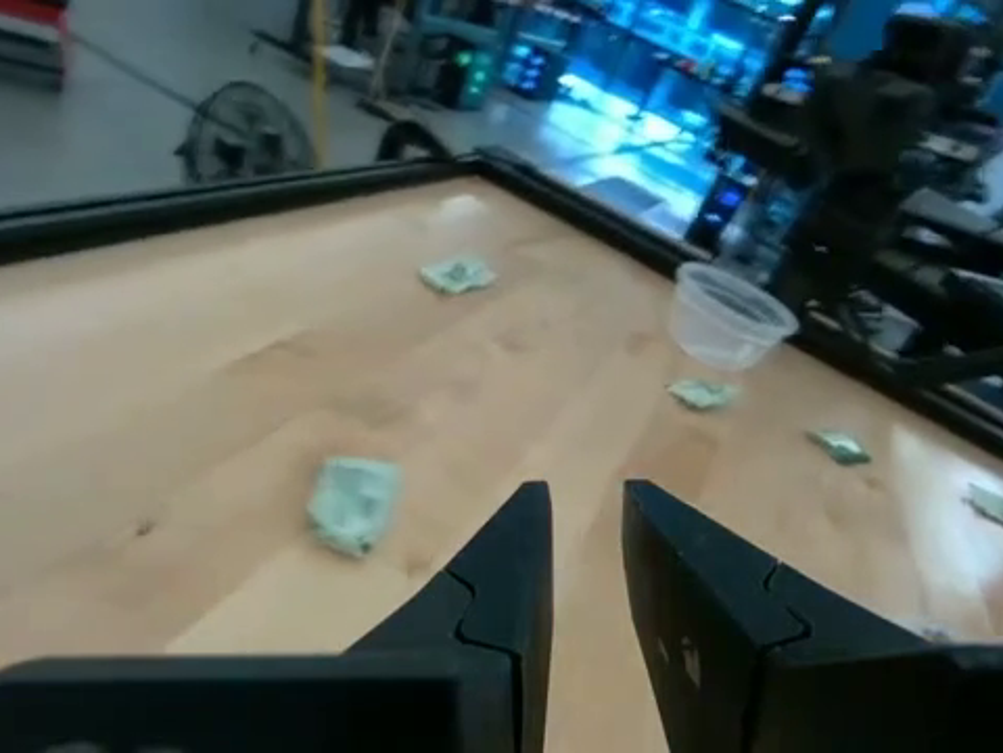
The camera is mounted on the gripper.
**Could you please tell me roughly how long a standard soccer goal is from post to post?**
About 7.3 metres (24 feet)

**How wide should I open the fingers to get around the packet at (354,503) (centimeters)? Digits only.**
3.3

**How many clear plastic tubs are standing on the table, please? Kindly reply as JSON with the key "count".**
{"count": 1}

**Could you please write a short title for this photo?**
Robot gripper above a wooden table

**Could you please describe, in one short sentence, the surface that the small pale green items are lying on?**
They are lying on a light brown wooden tabletop with a black edge.

